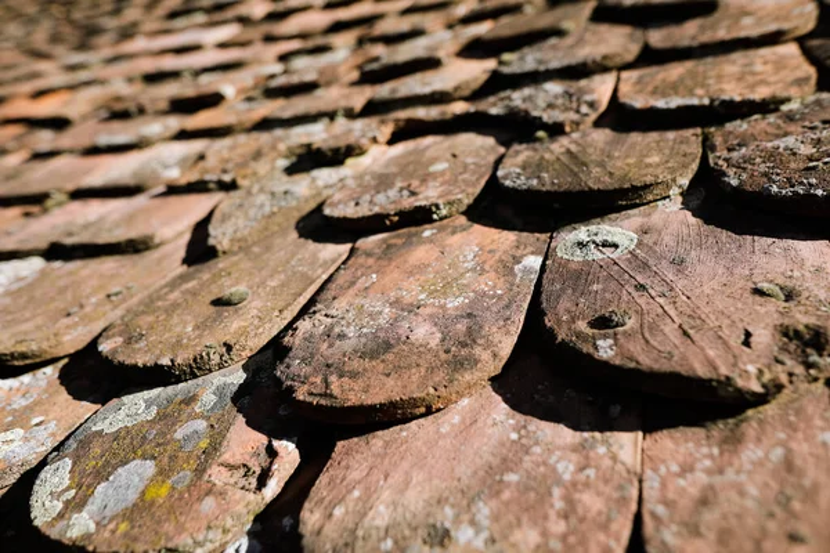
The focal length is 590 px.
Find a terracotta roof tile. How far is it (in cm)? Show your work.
Pixel: (689, 302)
Endpoints: (542, 279), (827, 324)
Size in the image = sqrt((827 - 542)**2 + (324 - 279)**2) = 289 px
Actual size ~ 16.7 cm
Distance from the camera = focal length * actual size / size in the image = 590 * 16.7 / 289 = 34.1 cm
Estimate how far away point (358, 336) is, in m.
0.384
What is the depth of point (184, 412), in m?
0.390
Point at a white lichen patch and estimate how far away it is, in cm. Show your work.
Pixel: (596, 244)
Endpoints: (556, 248), (637, 238)
Size in the image = sqrt((637 - 556)**2 + (248 - 238)**2) = 82 px
Actual size ~ 5.5 cm
Distance from the camera = focal length * actual size / size in the image = 590 * 5.5 / 82 = 39.6 cm
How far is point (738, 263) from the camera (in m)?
0.363
